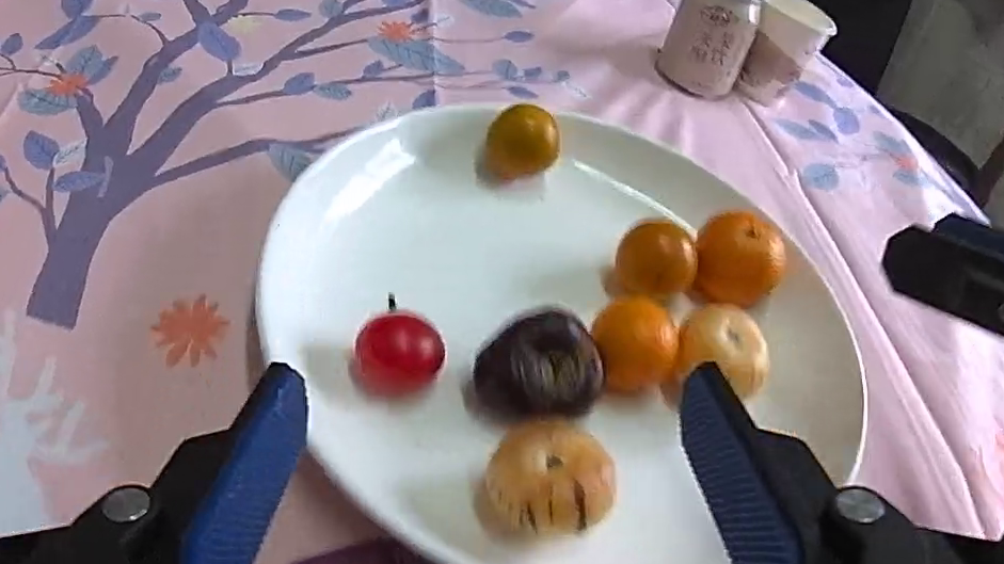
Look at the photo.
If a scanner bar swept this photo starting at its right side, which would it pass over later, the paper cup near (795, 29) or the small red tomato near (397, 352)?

The small red tomato

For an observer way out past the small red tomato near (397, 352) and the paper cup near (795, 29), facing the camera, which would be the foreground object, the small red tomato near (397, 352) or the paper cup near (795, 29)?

The paper cup

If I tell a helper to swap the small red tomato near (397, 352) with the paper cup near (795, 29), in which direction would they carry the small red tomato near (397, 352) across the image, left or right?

Right

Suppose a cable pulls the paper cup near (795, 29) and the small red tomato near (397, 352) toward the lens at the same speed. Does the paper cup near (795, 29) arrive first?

No

